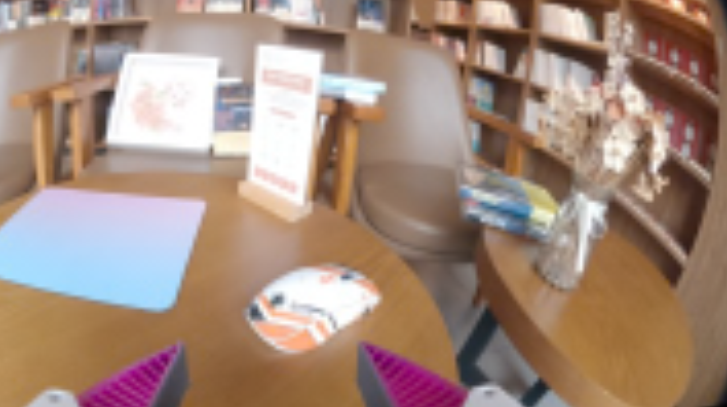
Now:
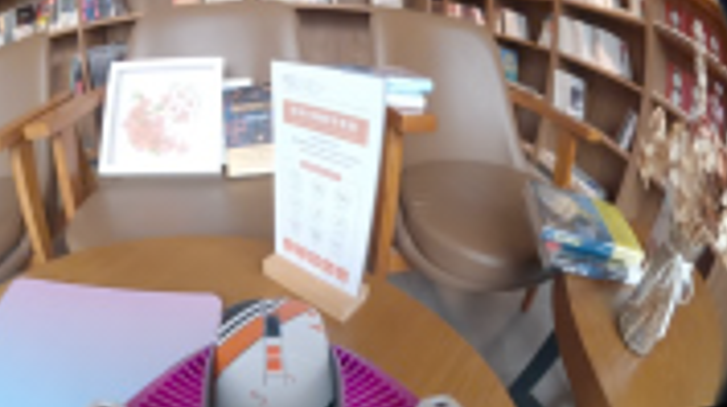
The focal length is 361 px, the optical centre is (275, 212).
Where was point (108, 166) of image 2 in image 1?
[115, 137]
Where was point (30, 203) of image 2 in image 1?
[44, 157]
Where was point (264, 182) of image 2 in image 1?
[242, 161]
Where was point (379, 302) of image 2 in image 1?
[321, 215]
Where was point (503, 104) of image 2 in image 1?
[459, 117]
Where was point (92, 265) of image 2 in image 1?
[108, 182]
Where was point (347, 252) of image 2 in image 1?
[296, 170]
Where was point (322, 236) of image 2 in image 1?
[280, 160]
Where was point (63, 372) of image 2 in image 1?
[82, 236]
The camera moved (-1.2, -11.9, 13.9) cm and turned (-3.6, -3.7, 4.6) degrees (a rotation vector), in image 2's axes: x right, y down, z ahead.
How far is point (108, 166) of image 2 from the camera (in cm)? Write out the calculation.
Match in image 1: (115, 137)
Lens distortion: too large to triangulate
Depth by eye ~ 76.1 cm
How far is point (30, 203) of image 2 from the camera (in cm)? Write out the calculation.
Match in image 1: (44, 157)
Lens distortion: too large to triangulate
Depth by eye ~ 65.3 cm
